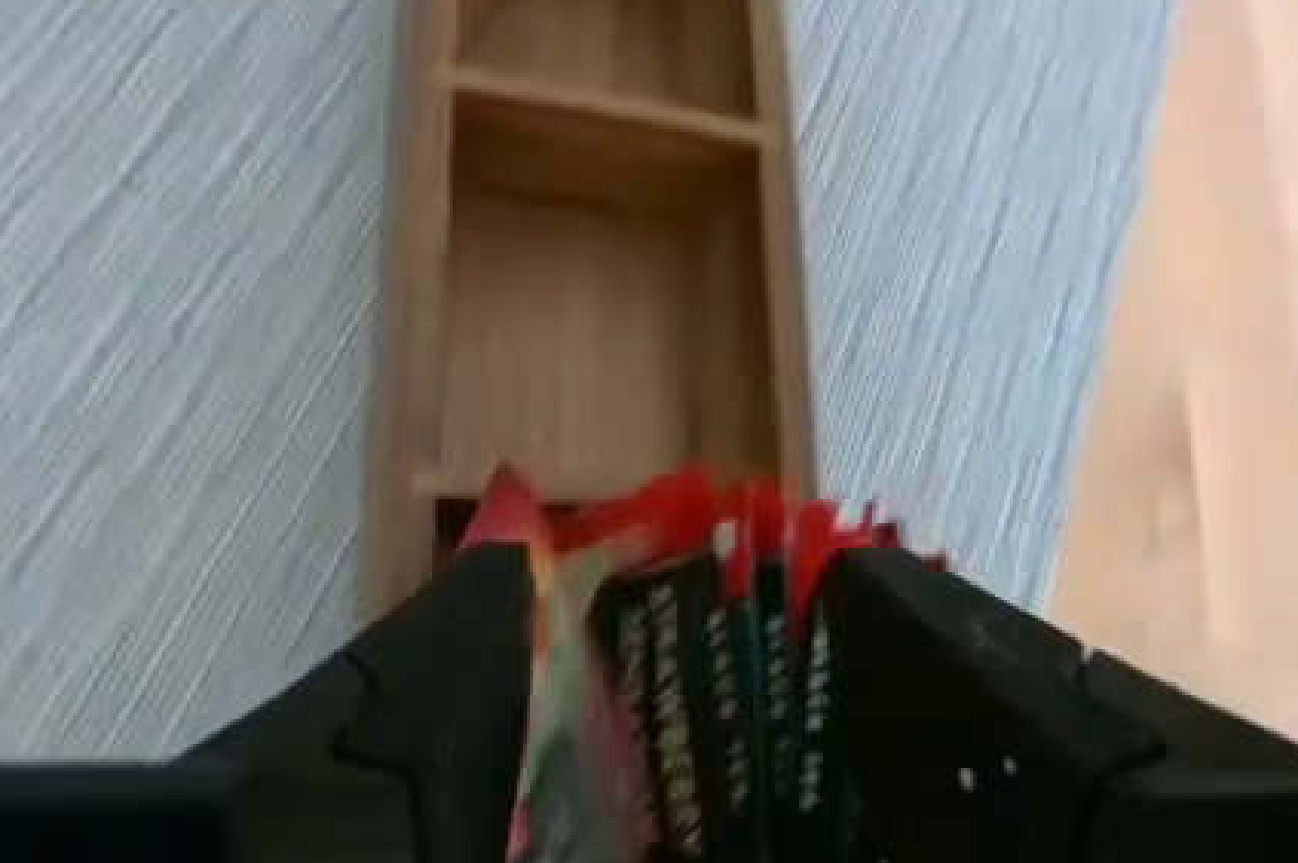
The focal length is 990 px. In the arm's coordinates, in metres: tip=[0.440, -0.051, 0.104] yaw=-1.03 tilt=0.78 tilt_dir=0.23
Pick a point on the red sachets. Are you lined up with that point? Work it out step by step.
Red sachets: pixel (653, 527)
Spot straight below the gripper: (614, 598)
Gap right in the image ≈ 0.006 m
Gap up in the image ≈ 0.010 m
Image right, in the arm's axes = (cos(yaw), sin(yaw)) = (cos(-1.03), sin(-1.03)) = (0.515, -0.857)
Image up, in the arm's axes = (-sin(yaw), cos(yaw)) = (0.857, 0.515)
Move = gap right × image right + gap up × image up = 0.006 × (0.515, -0.857) + 0.010 × (0.857, 0.515) = (0.012, 0.000) m
New position = tip + move = (0.440, -0.051) + (0.012, 0.000) = (0.452, -0.051) m
Distance to move = √(0.012² + 0.000²) = 0.012 m
Lined up (within 0.02 m)? 0.012 < 0.02, so yes
